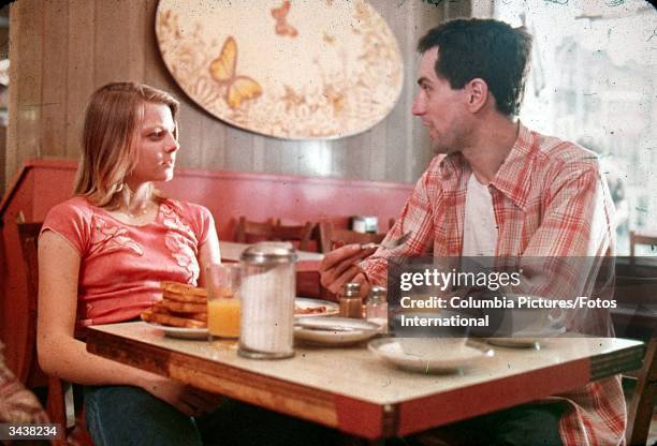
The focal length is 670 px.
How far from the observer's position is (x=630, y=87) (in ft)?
7.56

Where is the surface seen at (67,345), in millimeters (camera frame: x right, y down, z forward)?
(-462, 217, 1178)

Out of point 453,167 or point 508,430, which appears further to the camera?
point 453,167

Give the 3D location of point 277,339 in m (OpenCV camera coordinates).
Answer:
(-0.07, 0.15, 0.87)

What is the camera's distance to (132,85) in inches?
60.0

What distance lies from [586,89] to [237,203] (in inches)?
79.6

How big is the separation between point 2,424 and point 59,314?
0.79ft

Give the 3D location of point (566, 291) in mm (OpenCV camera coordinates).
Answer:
(445, 127, 1245)

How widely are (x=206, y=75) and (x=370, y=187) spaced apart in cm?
133

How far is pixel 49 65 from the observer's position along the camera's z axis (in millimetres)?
2900

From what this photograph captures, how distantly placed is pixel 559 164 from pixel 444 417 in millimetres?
811

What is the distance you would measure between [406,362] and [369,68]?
3.50 metres

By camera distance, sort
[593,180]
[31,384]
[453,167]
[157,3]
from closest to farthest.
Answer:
1. [593,180]
2. [453,167]
3. [31,384]
4. [157,3]

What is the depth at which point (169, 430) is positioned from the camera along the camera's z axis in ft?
3.52

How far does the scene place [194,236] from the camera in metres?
1.58

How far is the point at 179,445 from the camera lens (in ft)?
3.46

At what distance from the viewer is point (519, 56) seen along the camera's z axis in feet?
5.20

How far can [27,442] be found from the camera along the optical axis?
4.05 feet

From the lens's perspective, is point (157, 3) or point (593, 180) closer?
point (593, 180)

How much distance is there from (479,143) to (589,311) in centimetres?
45

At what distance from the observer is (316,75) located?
152 inches

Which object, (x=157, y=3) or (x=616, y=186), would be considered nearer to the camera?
(x=157, y=3)

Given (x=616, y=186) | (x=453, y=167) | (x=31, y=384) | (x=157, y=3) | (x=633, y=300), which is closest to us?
(x=453, y=167)
